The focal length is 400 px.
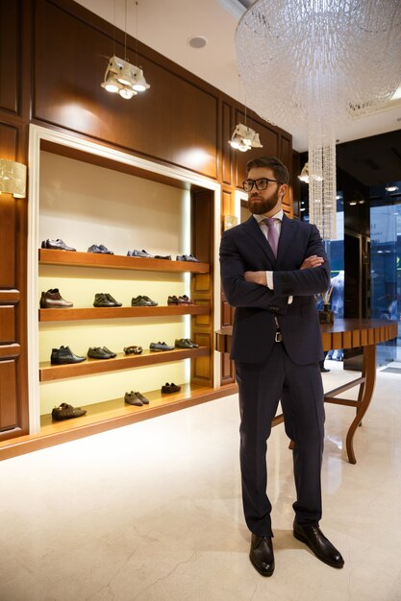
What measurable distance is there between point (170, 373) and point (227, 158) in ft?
9.19

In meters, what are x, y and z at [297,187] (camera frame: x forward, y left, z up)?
(6.75, -1.65, 1.92)

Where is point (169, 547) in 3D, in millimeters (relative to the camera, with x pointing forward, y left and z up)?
(1754, 136, -1093)

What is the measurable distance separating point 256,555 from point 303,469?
39 centimetres

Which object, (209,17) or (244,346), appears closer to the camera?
(244,346)

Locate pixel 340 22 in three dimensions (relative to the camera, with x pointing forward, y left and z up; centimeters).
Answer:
(233, -82, 163)

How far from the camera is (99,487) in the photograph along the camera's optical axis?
2361 mm

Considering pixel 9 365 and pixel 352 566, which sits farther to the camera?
pixel 9 365

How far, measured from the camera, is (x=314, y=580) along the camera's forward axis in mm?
1534

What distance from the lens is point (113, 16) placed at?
141 inches

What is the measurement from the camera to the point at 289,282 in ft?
5.30

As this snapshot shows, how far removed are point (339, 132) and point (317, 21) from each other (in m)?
4.22

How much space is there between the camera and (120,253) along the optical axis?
4.34m

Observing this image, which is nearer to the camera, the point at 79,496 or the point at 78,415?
the point at 79,496

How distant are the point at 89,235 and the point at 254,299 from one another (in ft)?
9.36

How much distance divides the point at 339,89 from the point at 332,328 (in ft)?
5.76

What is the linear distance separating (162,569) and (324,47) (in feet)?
9.67

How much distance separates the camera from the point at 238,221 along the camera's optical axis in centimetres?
505

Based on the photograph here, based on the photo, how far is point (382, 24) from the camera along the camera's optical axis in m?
2.38

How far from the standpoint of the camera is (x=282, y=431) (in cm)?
333

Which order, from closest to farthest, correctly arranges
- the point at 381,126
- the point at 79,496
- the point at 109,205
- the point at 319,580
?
the point at 319,580, the point at 79,496, the point at 109,205, the point at 381,126

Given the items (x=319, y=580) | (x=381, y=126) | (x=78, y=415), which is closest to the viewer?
(x=319, y=580)

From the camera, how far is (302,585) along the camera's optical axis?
151cm
